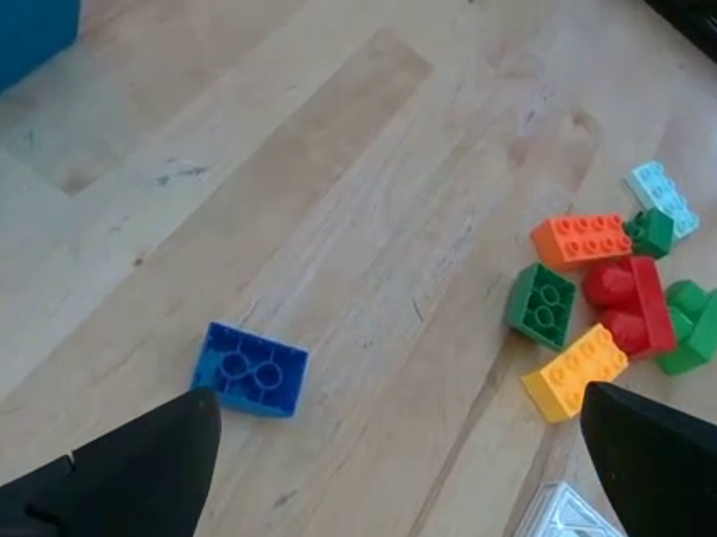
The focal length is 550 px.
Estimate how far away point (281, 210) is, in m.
0.307
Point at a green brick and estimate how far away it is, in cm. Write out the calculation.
Pixel: (541, 292)
Opposite edges: (513, 289), (570, 318)
Size in the image = √((570 − 513)² + (318 − 289)²) = 64 px
Actual size ≈ 3.8 cm
Distance from the camera = focal length × actual size / size in the image = 550 × 3.8 / 64 = 32.7 cm
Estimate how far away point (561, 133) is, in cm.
42.0
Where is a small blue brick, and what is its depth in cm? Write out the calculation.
Pixel: (251, 368)
Opposite edges: (200, 357), (299, 389)
Size in the image = √((299 − 200)² + (389 − 357)²) = 104 px
Actual size ≈ 4.7 cm
Distance from the camera = focal length × actual size / size in the image = 550 × 4.7 / 104 = 24.9 cm
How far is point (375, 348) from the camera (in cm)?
29.8
